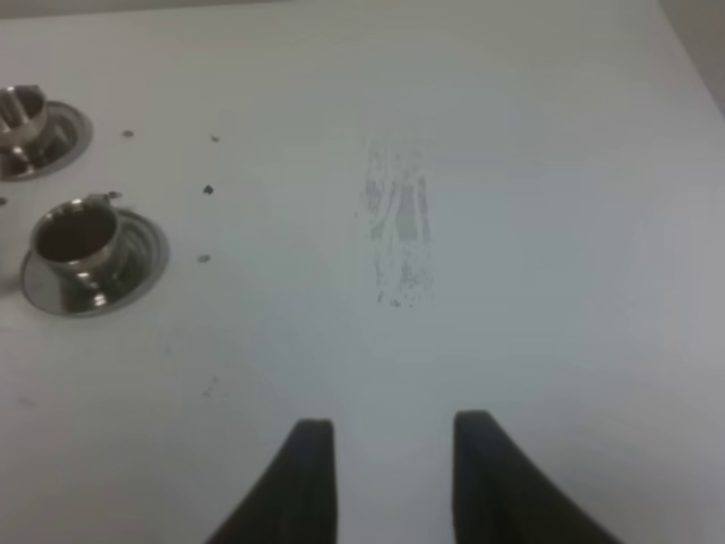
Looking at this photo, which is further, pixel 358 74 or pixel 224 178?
pixel 358 74

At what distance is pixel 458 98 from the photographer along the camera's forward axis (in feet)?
1.946

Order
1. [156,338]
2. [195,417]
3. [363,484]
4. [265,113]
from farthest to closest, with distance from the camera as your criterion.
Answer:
[265,113] > [156,338] > [195,417] > [363,484]

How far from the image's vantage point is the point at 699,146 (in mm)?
538

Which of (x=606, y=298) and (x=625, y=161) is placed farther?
(x=625, y=161)

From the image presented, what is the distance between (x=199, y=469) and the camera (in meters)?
0.390

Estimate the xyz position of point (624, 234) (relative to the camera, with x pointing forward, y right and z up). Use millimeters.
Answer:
(485, 187, 30)

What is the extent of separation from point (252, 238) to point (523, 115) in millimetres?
252

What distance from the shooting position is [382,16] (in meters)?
0.680

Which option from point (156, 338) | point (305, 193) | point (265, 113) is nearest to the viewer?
point (156, 338)

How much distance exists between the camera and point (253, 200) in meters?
0.525

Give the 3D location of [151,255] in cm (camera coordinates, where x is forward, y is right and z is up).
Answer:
(48.5, -14.8, 1.5)

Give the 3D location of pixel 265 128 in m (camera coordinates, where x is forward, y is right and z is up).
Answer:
(0.579, -0.080, 0.125)

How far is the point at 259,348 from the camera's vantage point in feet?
1.441

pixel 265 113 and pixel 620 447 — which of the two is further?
pixel 265 113

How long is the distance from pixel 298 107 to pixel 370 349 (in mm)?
259

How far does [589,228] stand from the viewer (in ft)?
1.609

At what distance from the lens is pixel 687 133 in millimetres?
549

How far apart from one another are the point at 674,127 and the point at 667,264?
14.9cm

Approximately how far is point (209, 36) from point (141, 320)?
0.338m

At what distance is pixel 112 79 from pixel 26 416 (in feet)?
1.125

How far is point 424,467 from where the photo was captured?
384 millimetres

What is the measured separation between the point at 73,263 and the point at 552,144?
36.7 cm
